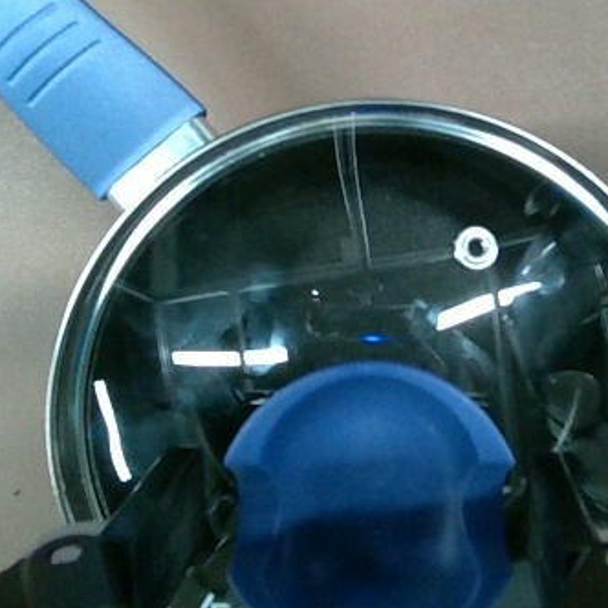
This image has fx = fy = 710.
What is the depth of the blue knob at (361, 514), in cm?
13.8
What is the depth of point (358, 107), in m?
0.18
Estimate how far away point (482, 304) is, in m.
0.17
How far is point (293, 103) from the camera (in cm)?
26.4
